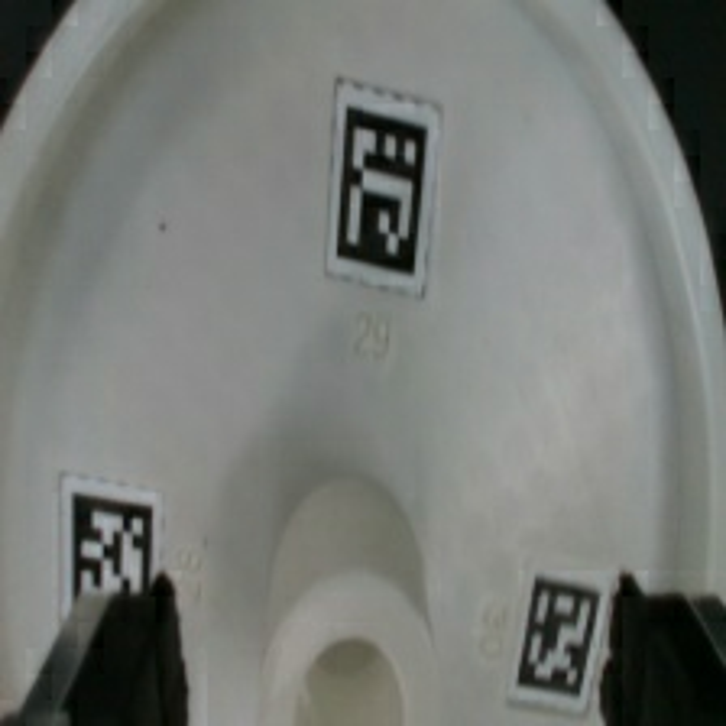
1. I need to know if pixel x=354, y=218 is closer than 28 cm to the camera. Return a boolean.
True
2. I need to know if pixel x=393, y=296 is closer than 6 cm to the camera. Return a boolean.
False
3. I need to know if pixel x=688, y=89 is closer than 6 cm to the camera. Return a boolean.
False
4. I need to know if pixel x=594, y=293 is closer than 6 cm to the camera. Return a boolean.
False
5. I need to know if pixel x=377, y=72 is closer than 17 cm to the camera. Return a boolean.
True
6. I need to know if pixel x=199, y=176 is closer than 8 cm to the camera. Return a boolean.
False
